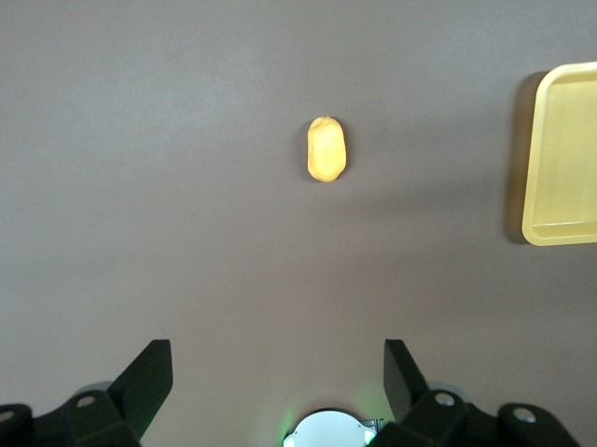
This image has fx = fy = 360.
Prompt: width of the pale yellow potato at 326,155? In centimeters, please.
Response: 5.3 cm

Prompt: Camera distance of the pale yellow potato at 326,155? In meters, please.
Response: 0.508 m

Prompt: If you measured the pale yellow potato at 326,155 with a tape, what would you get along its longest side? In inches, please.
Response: 3.6 in

